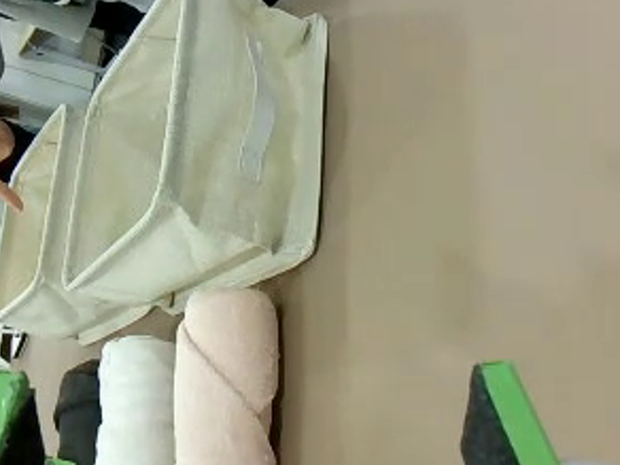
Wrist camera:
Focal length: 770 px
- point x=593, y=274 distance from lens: 14.2 in
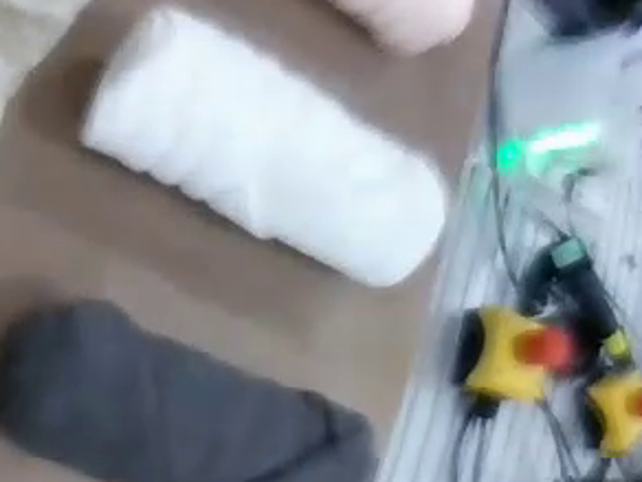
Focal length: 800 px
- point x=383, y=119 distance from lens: 21.8 in
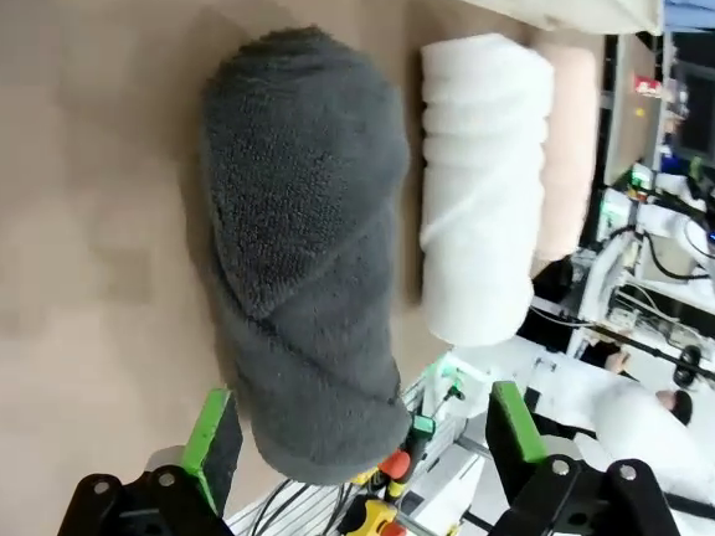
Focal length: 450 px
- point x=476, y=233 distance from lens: 10.8 in
